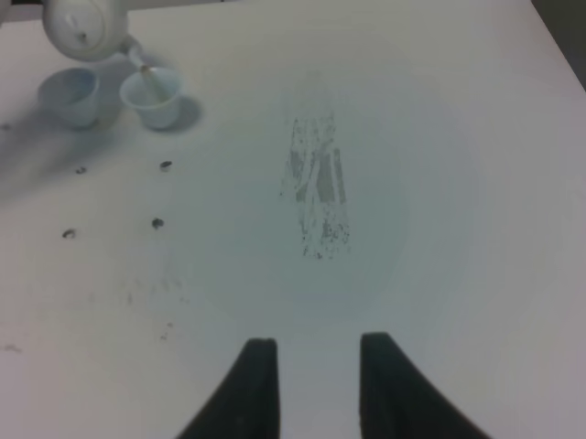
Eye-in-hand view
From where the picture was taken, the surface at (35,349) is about 39 centimetres away.
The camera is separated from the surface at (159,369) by 38 centimetres.
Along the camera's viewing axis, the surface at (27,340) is 40 centimetres out.
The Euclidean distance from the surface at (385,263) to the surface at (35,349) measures 26 centimetres.
